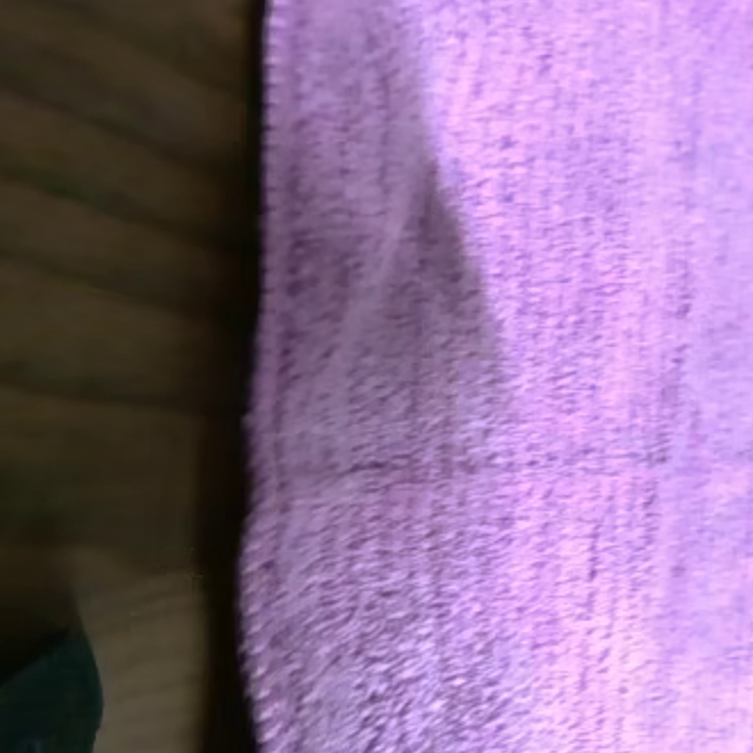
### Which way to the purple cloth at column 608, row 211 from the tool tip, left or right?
Going by the photo, right.

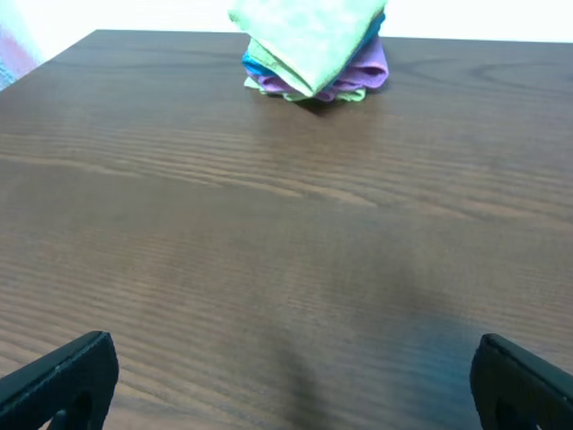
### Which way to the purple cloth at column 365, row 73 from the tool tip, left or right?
Going by the photo, right.

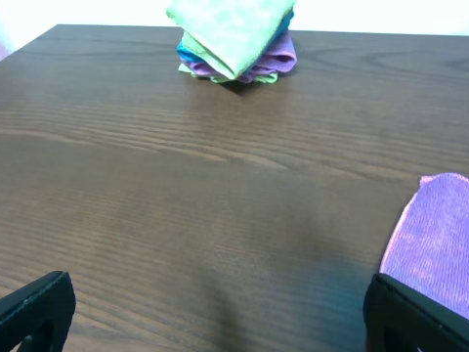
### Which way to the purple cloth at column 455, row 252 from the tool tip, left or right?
Going by the photo, right.

